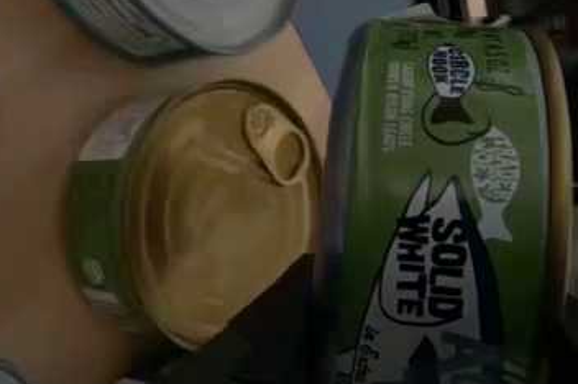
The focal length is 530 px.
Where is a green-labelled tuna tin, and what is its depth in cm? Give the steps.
Position in the image: (447, 212)
Edge pixels: (324, 225), (567, 249)
Apparent size = sqrt((567 - 324)**2 + (249 - 225)**2) = 244 px
True size ~ 3.6 cm
Depth = focal length * true size / apparent size = 530 * 3.6 / 244 = 7.8 cm
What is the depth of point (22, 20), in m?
0.15
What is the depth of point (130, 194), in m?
0.14
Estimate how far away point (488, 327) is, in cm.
7.8
